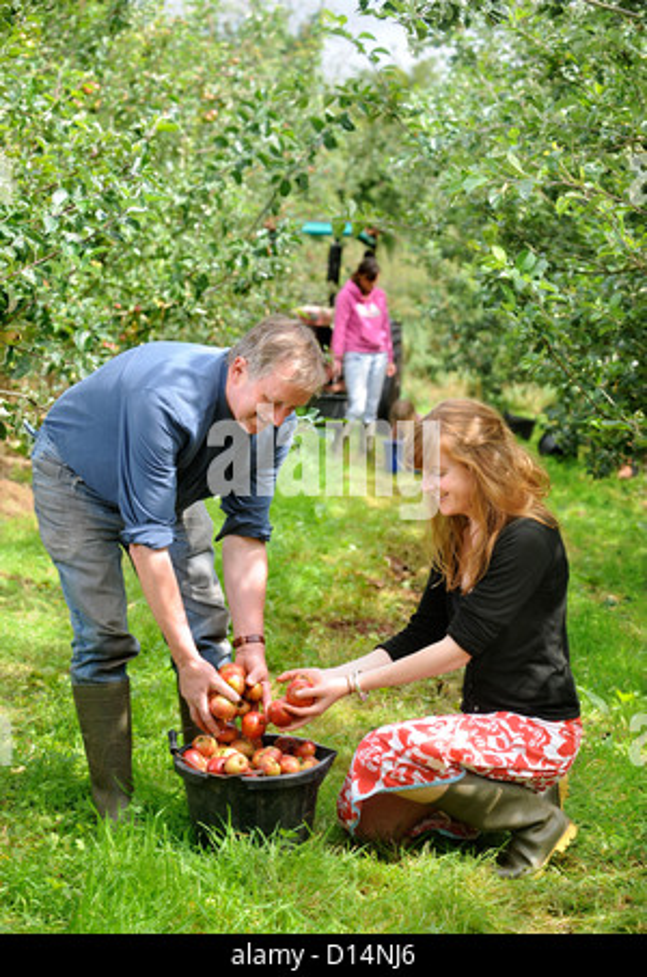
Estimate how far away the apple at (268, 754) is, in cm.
312.0
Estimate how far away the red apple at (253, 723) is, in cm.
319.3
